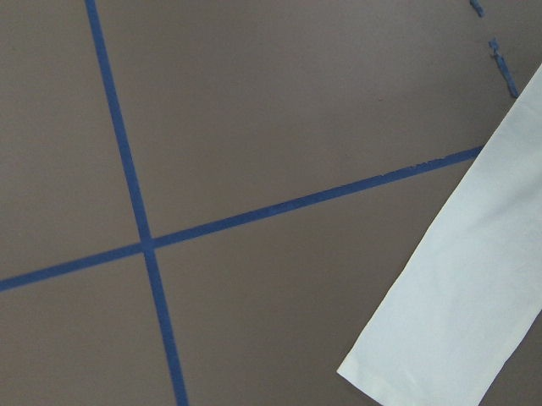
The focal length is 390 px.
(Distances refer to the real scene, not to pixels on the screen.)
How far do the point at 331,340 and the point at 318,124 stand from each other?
8.15 inches

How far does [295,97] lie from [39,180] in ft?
0.841

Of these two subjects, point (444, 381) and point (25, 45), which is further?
point (25, 45)

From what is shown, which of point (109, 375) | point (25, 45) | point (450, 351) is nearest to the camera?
point (109, 375)

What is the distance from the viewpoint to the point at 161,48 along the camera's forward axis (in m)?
0.398

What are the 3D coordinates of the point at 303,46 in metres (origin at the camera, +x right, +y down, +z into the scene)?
(0.033, -0.166, 0.410)

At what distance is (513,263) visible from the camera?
38.1 cm

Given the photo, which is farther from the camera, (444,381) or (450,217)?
(450,217)

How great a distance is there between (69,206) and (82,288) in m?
0.076

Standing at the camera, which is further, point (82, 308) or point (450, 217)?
point (450, 217)

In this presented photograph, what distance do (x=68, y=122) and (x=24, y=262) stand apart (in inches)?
5.36

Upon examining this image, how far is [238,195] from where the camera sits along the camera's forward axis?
0.376m

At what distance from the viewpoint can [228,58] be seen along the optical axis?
401 mm

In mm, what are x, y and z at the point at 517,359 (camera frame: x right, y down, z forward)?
(231, 144, 367)

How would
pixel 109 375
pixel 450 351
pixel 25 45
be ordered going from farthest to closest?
pixel 25 45
pixel 450 351
pixel 109 375

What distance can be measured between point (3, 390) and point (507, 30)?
1.993ft

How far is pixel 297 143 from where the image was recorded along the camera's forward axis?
0.389 meters

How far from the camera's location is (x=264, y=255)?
0.367 m

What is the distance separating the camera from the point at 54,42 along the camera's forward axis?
1.284 ft

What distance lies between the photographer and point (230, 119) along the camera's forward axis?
38.9 cm

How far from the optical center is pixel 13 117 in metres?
0.374

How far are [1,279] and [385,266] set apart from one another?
13.72 inches

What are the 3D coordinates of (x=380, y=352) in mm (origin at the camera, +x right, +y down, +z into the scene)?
(99, 133, 357)
